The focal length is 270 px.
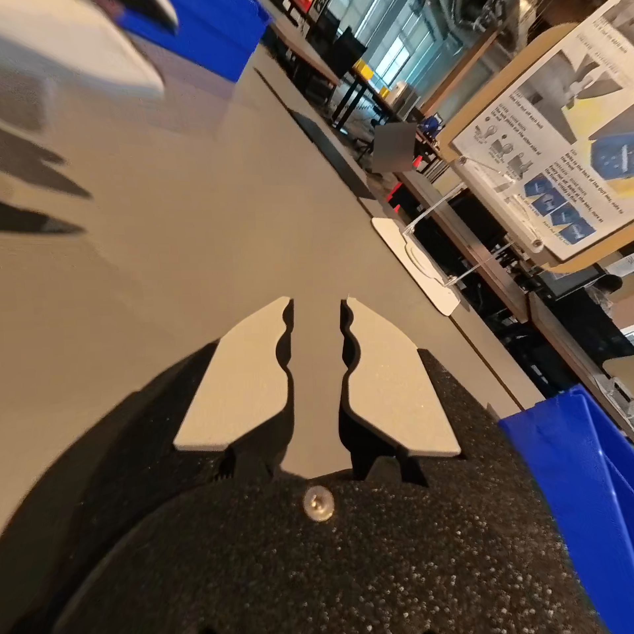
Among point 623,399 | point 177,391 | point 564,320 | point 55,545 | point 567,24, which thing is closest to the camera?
point 177,391

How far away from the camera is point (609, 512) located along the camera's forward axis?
16.7cm

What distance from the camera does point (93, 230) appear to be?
6.52 inches

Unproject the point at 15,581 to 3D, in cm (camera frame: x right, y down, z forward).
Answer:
(-9.8, 8.6, 8.7)

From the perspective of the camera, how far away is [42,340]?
123 mm

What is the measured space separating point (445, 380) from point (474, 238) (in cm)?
226.3

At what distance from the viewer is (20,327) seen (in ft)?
0.397

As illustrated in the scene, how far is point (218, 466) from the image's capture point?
0.200 feet

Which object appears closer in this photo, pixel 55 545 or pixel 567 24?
pixel 55 545

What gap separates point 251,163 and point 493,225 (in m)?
2.882

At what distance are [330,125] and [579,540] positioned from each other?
17.293 ft

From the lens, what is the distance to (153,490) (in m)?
0.053

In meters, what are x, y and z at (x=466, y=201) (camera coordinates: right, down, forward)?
(1.436, -1.109, 2.563)

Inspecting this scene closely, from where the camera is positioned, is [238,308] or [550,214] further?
[550,214]

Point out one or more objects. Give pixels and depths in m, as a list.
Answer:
- bare grey counter [205,240]: 0.218 m

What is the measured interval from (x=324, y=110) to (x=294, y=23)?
115.7 centimetres

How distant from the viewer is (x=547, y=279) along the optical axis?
6.267ft

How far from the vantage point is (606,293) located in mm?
2790
